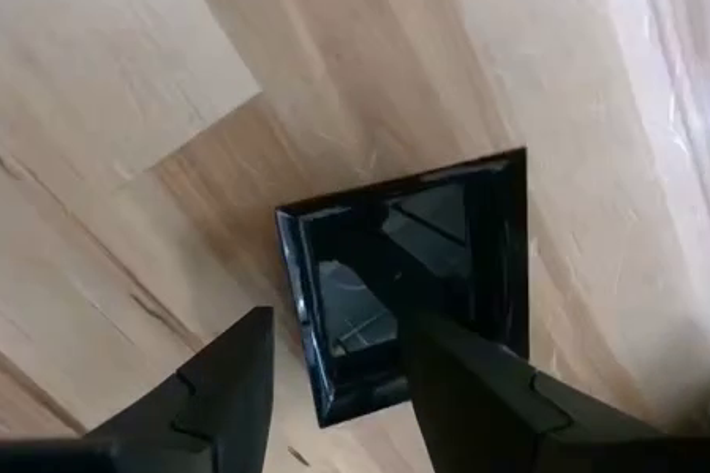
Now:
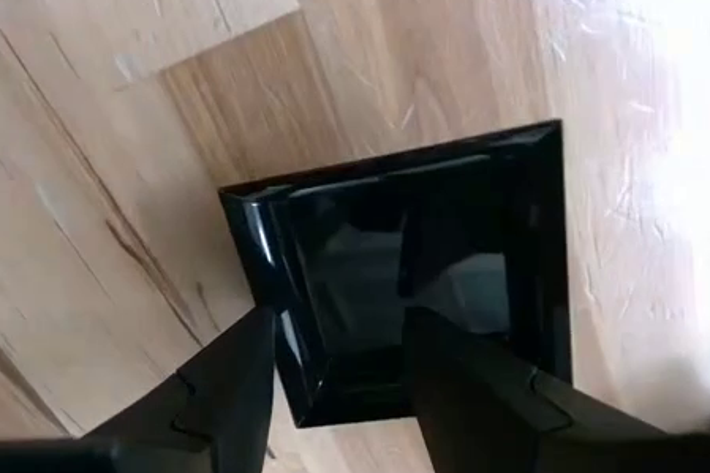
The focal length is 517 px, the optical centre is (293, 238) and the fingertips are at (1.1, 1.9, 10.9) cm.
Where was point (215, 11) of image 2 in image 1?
[189, 109]
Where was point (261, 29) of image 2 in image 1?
[231, 114]
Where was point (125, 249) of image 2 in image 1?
[151, 313]
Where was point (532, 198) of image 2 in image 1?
[502, 214]
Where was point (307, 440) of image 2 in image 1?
[332, 441]
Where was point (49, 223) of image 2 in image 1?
[87, 305]
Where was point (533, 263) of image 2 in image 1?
[502, 271]
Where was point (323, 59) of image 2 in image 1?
[288, 127]
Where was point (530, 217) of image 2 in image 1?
[504, 230]
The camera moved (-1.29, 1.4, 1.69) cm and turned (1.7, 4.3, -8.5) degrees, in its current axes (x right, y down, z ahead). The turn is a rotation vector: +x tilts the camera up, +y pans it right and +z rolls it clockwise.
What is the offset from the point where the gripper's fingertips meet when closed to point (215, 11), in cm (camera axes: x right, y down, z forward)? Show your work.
Same point in image 1: (189, 109)
Lens distortion: small
Without the rotation = (189, 109) rotated by (-1.7, -4.3, 8.5) degrees = (168, 106)
Disparity in y = 106 - 11 = 95 px
Pixels from centre = 106 - 238 = -132 px
Depth = (focal length * move down - pixels from centre * move ahead) / disparity = (517 * 1.4 - (-132) * 1.69) / 95 = (723.8 - (-223.08)) / 95 = 946.88 / 95 = 10.0 cm
Right of the camera = (x - centre x) * depth / focal length = (215 - 293) * 10.0 / 517 = -1.5 cm
Down from the camera = (y - centre y) * depth / focal length = (11 - 238) * 10.0 / 517 = -4.4 cm
Offset = (right, down, depth) - fingertips = (-1.5, -4.4, 10.0) - (1.1, 1.9, 10.9) = (-2.6, -6.3, -0.9) cm
Between the fingers? no
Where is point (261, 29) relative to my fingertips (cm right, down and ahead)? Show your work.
Same point in image 1: (231, 114)
Lens distortion: small
Without the rotation = (231, 114) rotated by (-1.7, -4.3, 8.5) degrees = (210, 118)
Disparity in y = 118 - 29 = 89 px
Pixels from centre = 118 - 238 = -120 px
Depth = (focal length * move down - pixels from centre * move ahead) / disparity = (517 * 1.4 - (-120) * 1.69) / 89 = (723.8 - (-202.8)) / 89 = 926.6 / 89 = 10.4 cm
Right of the camera = (x - centre x) * depth / focal length = (261 - 293) * 10.4 / 517 = -0.6 cm
Down from the camera = (y - centre y) * depth / focal length = (29 - 238) * 10.4 / 517 = -4.2 cm
Offset = (right, down, depth) - fingertips = (-0.6, -4.2, 10.4) - (1.1, 1.9, 10.9) = (-1.7, -6.1, -0.5) cm
Between the fingers? no
